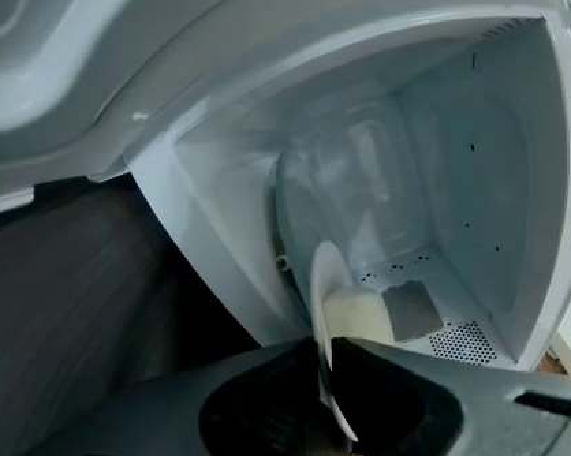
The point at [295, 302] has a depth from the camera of 14.7 centimetres.
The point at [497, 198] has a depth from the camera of 13.8 centimetres.
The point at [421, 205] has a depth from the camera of 31.2 centimetres.
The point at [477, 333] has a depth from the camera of 16.1 centimetres.
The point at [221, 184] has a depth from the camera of 11.3 centimetres.
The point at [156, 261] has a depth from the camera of 11.1 centimetres.
